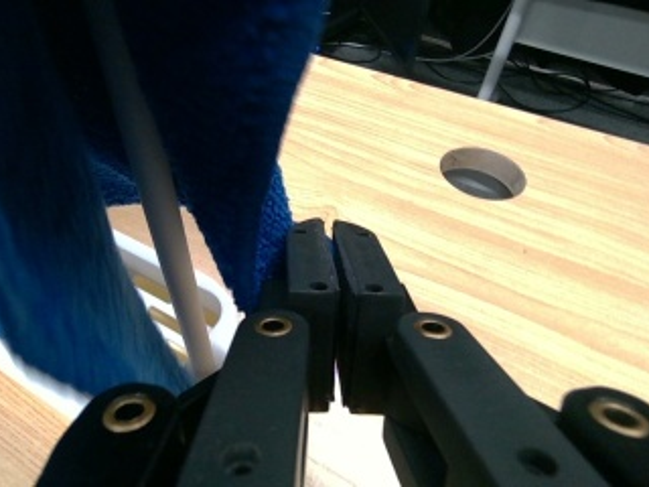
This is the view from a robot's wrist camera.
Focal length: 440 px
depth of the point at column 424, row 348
6.8 centimetres
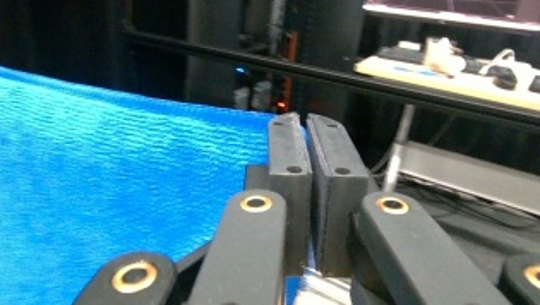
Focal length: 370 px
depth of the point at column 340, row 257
8.5 centimetres
